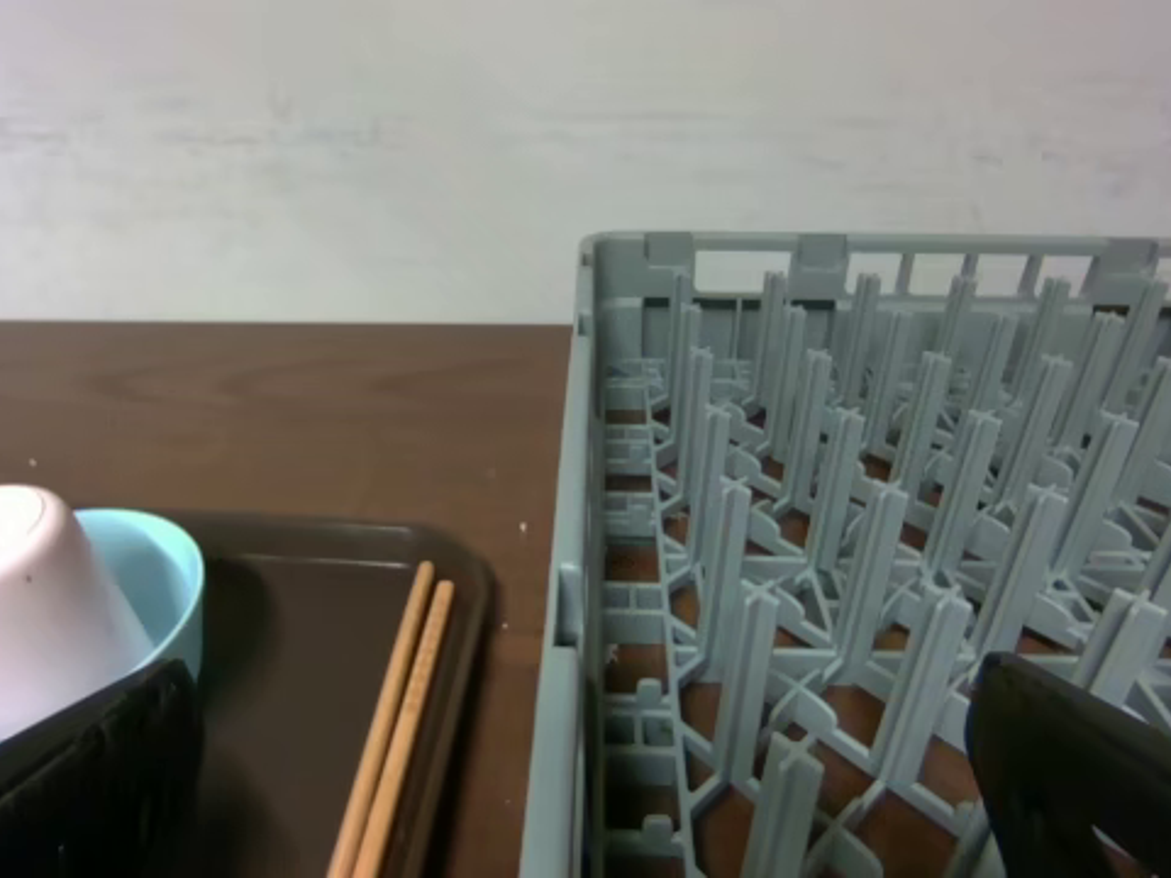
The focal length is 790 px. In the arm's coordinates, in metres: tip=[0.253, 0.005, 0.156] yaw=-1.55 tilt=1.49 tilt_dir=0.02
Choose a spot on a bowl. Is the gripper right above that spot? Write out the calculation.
Bowl: pixel (147, 549)
Going straight down, the gripper lands: below the image
Gap right in the image ~ -0.170 m
Gap up in the image ~ 0.184 m
Image right, in the arm's axes = (cos(yaw), sin(yaw)) = (cos(-1.55), sin(-1.55)) = (0.021, -1.000)
Image up, in the arm's axes = (-sin(yaw), cos(yaw)) = (1.000, 0.021)
Move = gap right * image right + gap up * image up = -0.170 * (0.021, -1.000) + 0.184 * (1.000, 0.021) = (0.180, 0.174) m
Target = tip + move = (0.253, 0.005) + (0.180, 0.174) = (0.433, 0.179) m
Length of the move = sqrt(0.180**2 + 0.174**2) = 0.250 m
Lined up (within 0.02 m)? 0.250 >= 0.02, so no
